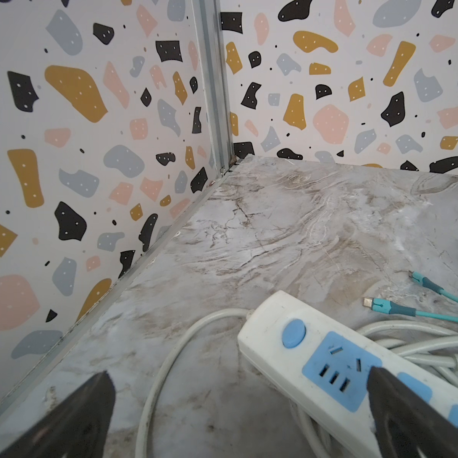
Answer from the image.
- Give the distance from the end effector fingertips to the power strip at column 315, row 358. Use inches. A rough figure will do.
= 3
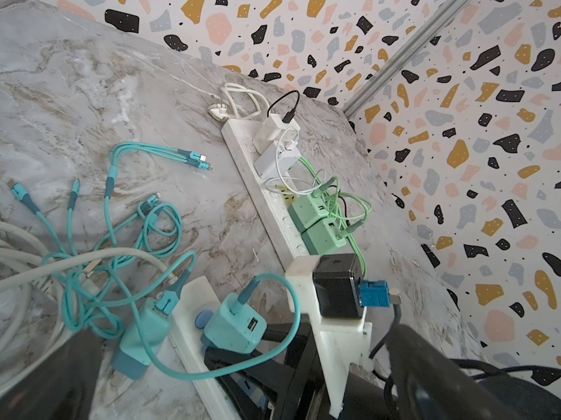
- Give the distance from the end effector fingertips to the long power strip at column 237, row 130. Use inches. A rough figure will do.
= 16
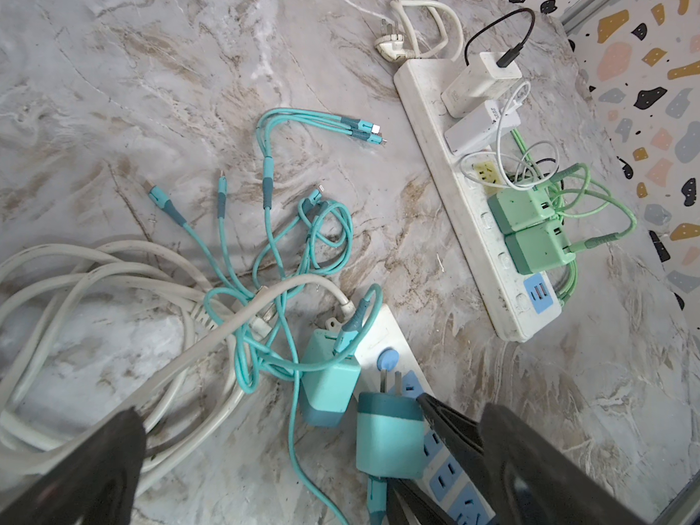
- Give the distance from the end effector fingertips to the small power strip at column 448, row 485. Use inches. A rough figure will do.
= 9
